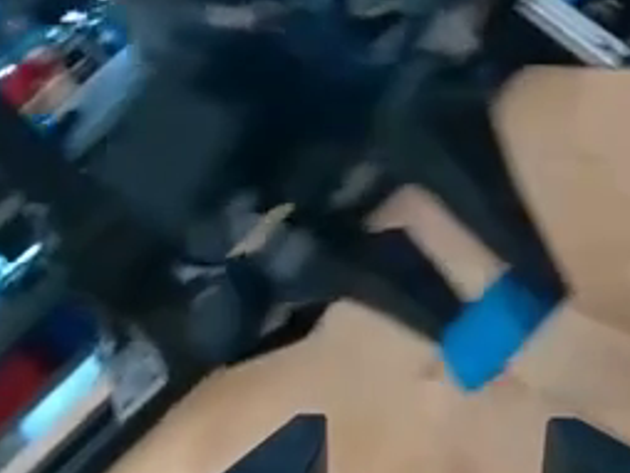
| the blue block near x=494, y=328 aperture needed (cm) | 2.2 |
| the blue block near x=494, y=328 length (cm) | 3.6 |
